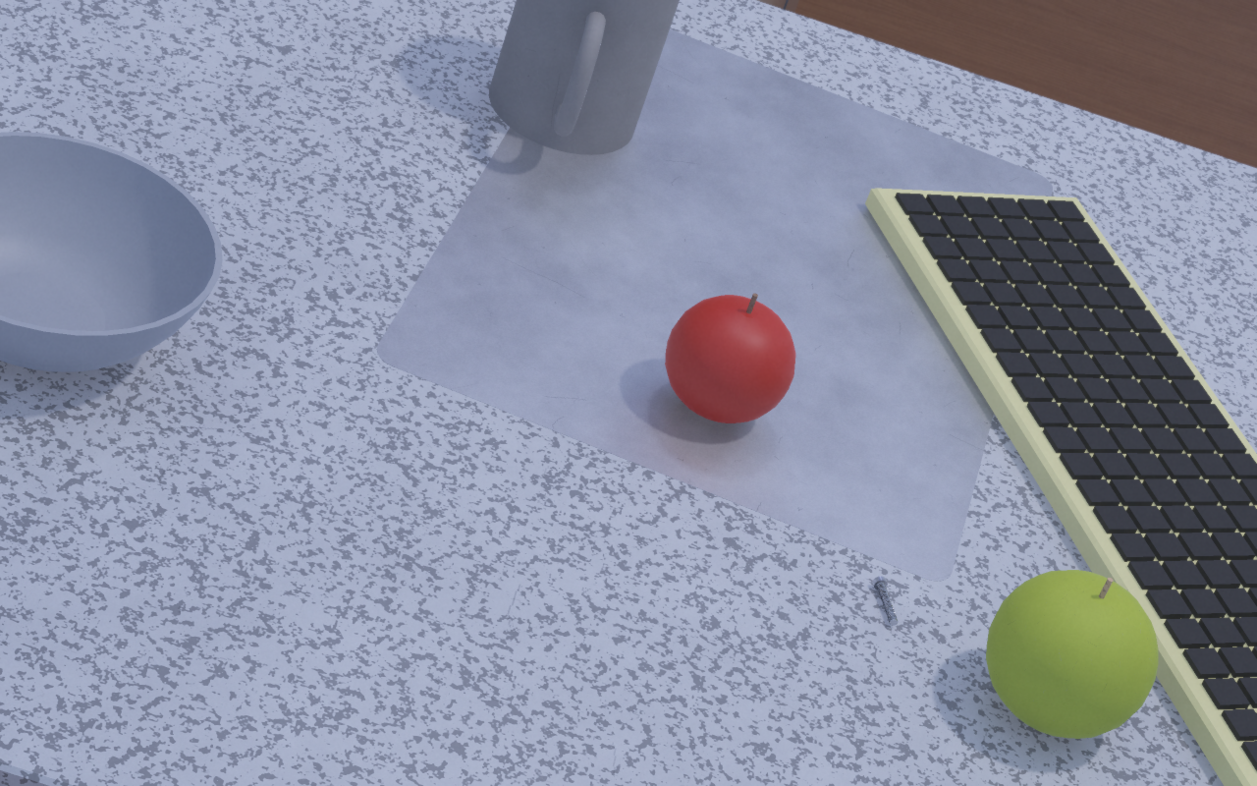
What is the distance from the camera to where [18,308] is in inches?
50.10

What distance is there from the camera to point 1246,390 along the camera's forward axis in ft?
4.975

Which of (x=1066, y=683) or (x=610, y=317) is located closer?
(x=1066, y=683)

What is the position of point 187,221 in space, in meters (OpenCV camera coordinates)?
(-0.197, -0.076, 1.292)

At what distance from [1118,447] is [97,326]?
493mm

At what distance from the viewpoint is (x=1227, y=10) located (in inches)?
142.73

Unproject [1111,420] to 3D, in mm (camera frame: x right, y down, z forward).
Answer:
(238, 13, 1426)

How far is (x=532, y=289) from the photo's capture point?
1402 millimetres

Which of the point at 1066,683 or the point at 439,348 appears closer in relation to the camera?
the point at 1066,683

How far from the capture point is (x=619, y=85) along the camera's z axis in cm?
148.9

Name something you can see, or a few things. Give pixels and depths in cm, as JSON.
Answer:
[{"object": "bolt", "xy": [885, 598], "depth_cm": 128.6}]

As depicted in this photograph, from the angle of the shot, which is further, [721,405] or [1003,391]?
[1003,391]

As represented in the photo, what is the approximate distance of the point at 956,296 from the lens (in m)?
1.480

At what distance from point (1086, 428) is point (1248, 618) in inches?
5.30

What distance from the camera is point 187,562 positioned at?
1182mm

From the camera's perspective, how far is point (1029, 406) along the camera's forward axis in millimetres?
1417

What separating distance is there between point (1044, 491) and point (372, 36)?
0.439 metres

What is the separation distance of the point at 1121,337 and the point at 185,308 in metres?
0.512
